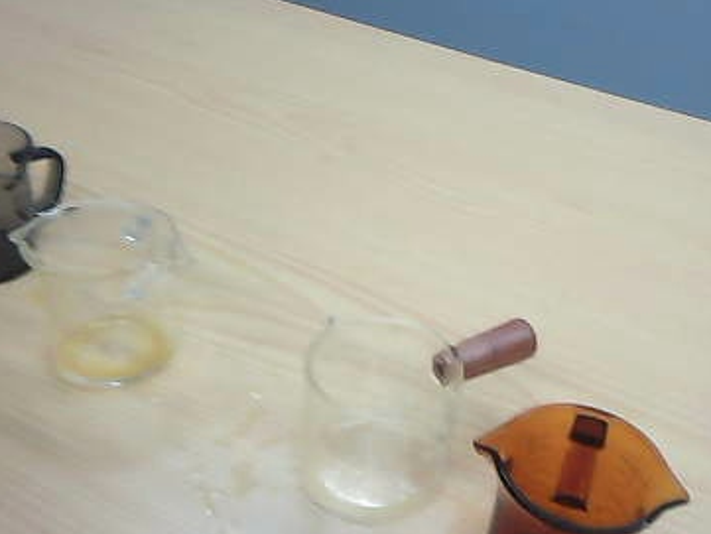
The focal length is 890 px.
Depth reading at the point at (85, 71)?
65.9 cm.
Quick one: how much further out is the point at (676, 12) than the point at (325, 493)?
79.4 cm.
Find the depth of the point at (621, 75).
123.7 cm.
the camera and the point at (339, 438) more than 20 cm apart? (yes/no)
Yes.
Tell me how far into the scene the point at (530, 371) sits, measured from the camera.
41.7 cm.
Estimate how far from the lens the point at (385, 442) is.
37.5 cm.
